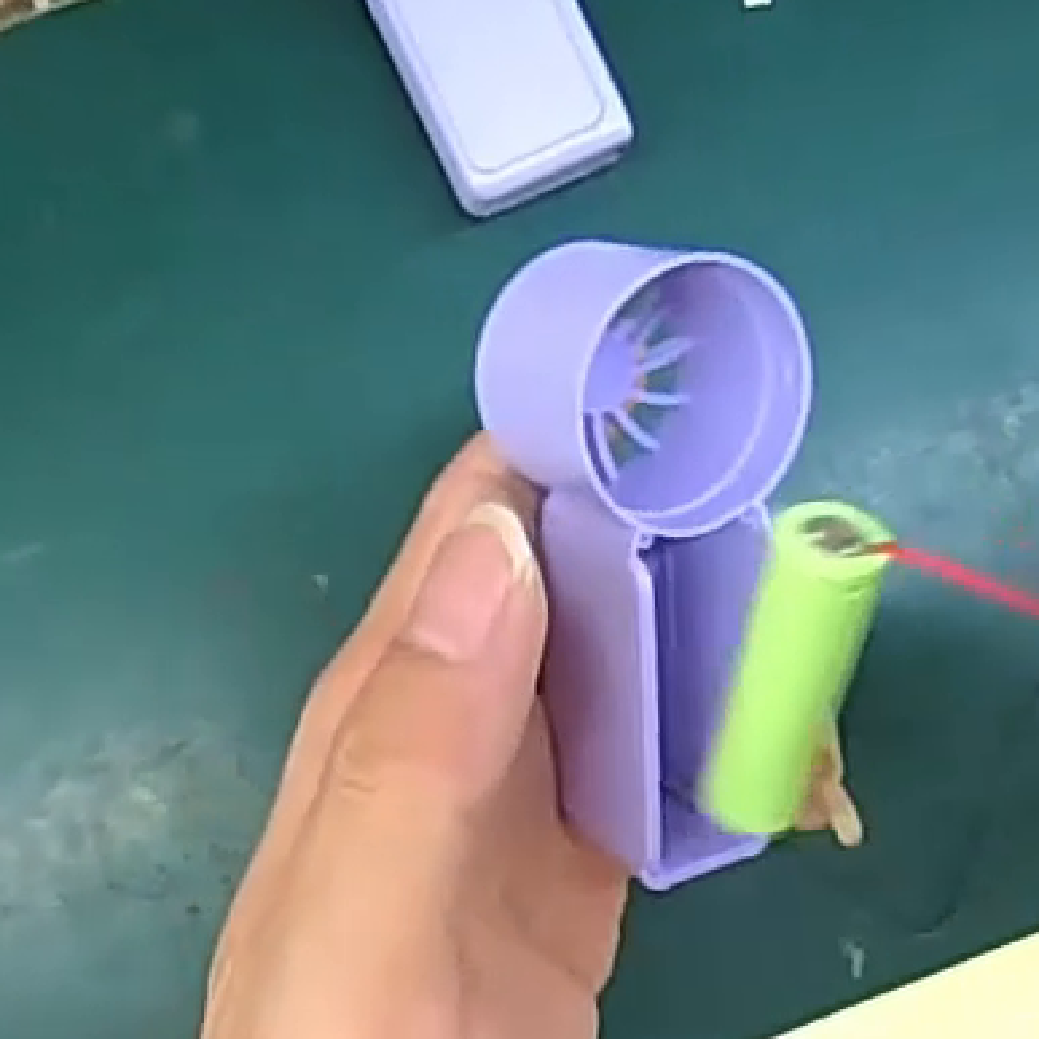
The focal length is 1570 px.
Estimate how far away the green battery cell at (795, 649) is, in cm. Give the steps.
Edge pixels: (840, 503), (749, 837)
True size ≈ 4.5 cm
Size in the image = √((840 − 749)² + (837 − 503)²) = 346 px
Depth = focal length × true size ÷ size in the image = 1570 × 4.5 ÷ 346 = 20.4 cm
